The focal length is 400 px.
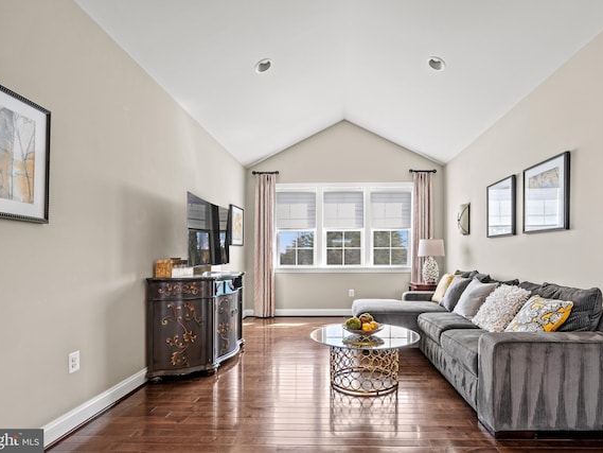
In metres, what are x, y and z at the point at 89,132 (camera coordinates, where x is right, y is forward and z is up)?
(-1.45, 2.77, 0.65)

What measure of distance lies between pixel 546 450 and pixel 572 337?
2.21 ft

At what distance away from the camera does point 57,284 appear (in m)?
2.44

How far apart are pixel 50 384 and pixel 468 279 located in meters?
4.18

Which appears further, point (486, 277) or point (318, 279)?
point (318, 279)

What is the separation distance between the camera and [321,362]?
4048 millimetres

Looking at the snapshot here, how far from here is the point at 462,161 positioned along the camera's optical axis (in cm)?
584

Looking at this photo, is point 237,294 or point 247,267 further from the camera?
point 247,267

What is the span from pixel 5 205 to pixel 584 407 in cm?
341

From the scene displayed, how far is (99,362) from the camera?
112 inches

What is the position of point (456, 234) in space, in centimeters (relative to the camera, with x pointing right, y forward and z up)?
(238, 611, -13)

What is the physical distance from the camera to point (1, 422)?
79.6 inches

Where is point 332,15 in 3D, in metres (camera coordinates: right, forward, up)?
(0.29, 3.73, 1.97)

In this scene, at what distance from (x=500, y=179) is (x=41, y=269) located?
4314mm

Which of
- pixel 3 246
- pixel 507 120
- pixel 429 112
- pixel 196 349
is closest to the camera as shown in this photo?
pixel 3 246

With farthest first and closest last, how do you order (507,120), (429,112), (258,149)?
1. (258,149)
2. (429,112)
3. (507,120)

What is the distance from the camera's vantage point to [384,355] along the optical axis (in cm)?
351

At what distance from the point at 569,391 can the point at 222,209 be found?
11.9 ft

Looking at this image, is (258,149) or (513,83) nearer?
(513,83)

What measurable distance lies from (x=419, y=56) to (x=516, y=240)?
2.09 meters

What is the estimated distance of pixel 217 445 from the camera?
237cm

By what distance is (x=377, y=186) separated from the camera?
6885 mm

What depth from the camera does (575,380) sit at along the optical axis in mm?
2373
